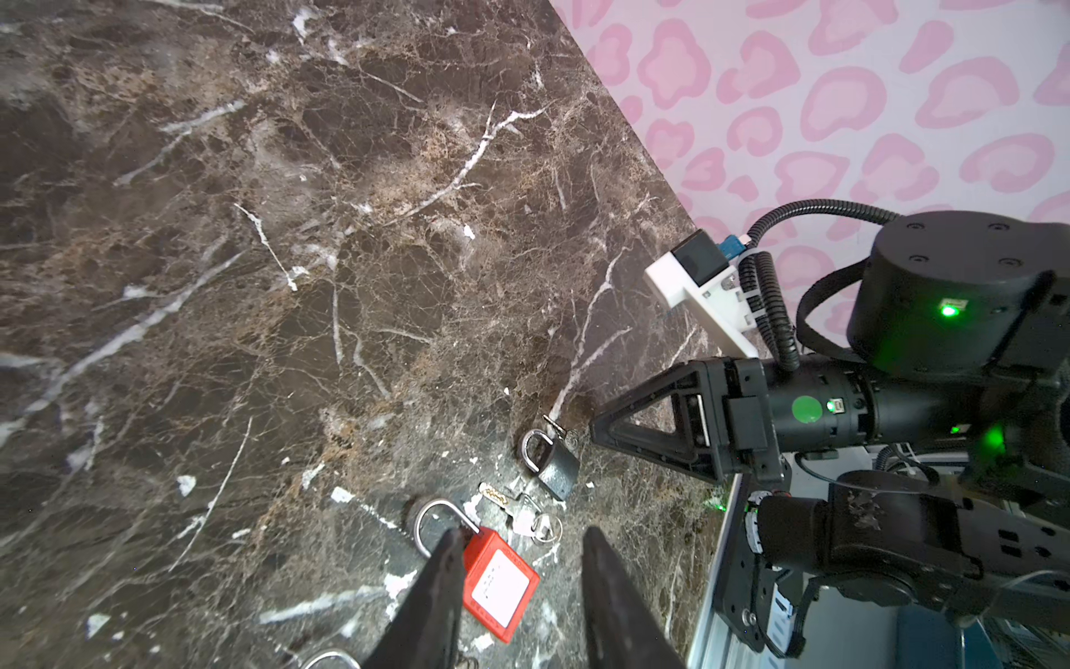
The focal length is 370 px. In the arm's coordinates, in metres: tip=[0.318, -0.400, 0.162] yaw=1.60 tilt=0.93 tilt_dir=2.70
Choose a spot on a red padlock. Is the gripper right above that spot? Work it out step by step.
Red padlock: at (499, 581)
Where the gripper would land: (377, 507)
Error right in the picture ≈ 0.071 m
Error up in the picture ≈ -0.040 m
Picture right, in the arm's axes = (cos(yaw), sin(yaw)) = (cos(1.60), sin(1.60)) = (-0.029, 1.000)
Picture up, in the arm's axes = (-sin(yaw), cos(yaw)) = (-1.000, -0.029)
Move = error right × picture right + error up × picture up = 0.071 × (-0.029, 1.000) + (-0.040) × (-1.000, -0.029) = (0.038, 0.072) m
Goal = tip + move = (0.318, -0.400) + (0.038, 0.072) = (0.356, -0.328) m
Distance to move = √(0.038² + 0.072²) = 0.081 m
Lined up (within 0.02 m)? 0.081 ≥ 0.02, so no
